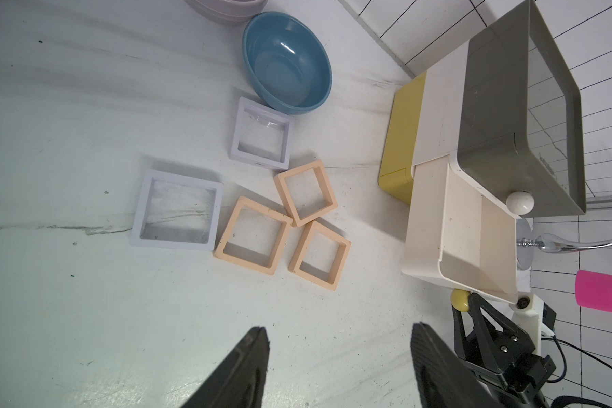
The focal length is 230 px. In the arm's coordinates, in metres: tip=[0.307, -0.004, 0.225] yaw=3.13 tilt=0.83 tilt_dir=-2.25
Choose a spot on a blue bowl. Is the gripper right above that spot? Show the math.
Blue bowl: pixel (284, 55)
Going straight down, the gripper lands at: (230, 273)
Gap right in the image ≈ 0.051 m
Gap up in the image ≈ 0.274 m
Image right, in the arm's axes = (cos(yaw), sin(yaw)) = (cos(3.13), sin(3.13)) = (-1.000, 0.012)
Image up, in the arm's axes = (-sin(yaw), cos(yaw)) = (-0.012, -1.000)
Move = gap right × image right + gap up × image up = 0.051 × (-1.000, 0.012) + 0.274 × (-0.012, -1.000) = (-0.054, -0.273) m
Goal = tip + move = (0.307, -0.004) + (-0.054, -0.273) = (0.253, -0.277) m
Length of the move = √((-0.054)² + (-0.273)²) = 0.278 m
Lined up (within 0.02 m)? 0.278 ≥ 0.02, so no
